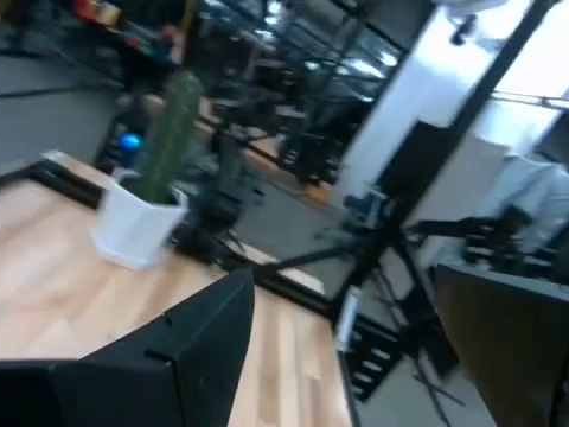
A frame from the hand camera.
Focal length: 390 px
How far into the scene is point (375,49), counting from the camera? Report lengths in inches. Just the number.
136.7
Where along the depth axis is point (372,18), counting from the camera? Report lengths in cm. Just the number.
342.4
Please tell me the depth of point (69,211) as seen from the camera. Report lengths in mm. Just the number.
824
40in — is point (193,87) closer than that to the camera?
Yep
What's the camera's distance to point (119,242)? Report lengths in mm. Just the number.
708
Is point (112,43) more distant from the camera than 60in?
Yep
